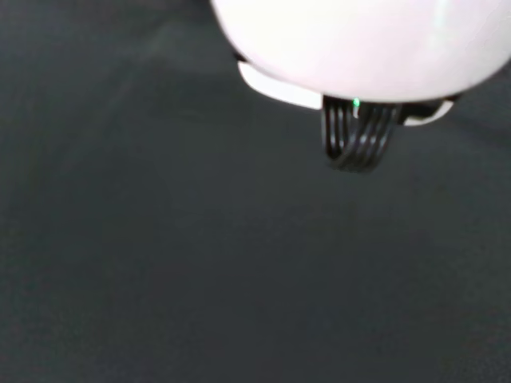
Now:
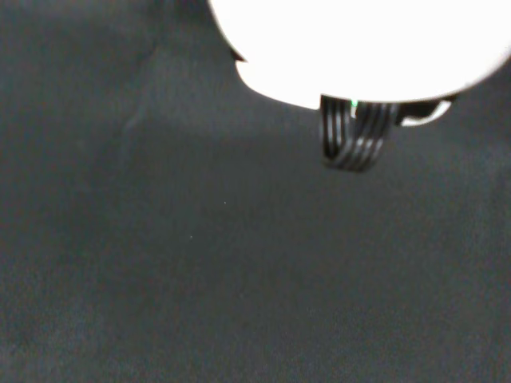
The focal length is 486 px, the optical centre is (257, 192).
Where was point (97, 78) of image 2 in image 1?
[140, 38]
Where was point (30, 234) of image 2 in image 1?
[77, 123]
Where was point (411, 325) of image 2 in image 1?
[303, 201]
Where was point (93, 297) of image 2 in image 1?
[105, 162]
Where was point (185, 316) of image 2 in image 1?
[157, 179]
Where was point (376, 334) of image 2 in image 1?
[278, 204]
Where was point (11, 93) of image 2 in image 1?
[87, 44]
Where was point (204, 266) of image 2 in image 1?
[177, 152]
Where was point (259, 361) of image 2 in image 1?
[197, 211]
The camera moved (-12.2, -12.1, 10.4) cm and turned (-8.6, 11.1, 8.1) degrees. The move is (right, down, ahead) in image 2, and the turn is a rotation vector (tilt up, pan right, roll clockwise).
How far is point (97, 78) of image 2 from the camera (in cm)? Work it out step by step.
Same point in image 1: (140, 38)
Lens distortion: small
Corrected for the turn = (140, 38) rotated by (8.6, -11.1, -8.1) degrees = (-7, -34)
Parallax in y = -34 - 78 = -112 px
Pixels from centre = -34 - 192 = -226 px
Depth = (focal length × move down - pixels from centre × move ahead) / parallax = (486 × (-12.1) - (-226) × 10.4) / (-112) = (-5880.6 - (-2350.4)) / (-112) = -3530.2 / (-112) = 31.5 cm
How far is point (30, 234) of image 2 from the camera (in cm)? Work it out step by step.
Same point in image 1: (77, 123)
Lens distortion: small
Corrected for the turn = (77, 123) rotated by (8.6, -11.1, -8.1) degrees = (-63, 72)
Parallax in y = 72 - 234 = -162 px
Pixels from centre = 72 - 192 = -120 px
Depth = (focal length × move down - pixels from centre × move ahead) / parallax = (486 × (-12.1) - (-120) × 10.4) / (-162) = (-5880.6 - (-1248)) / (-162) = -4632.6 / (-162) = 28.6 cm
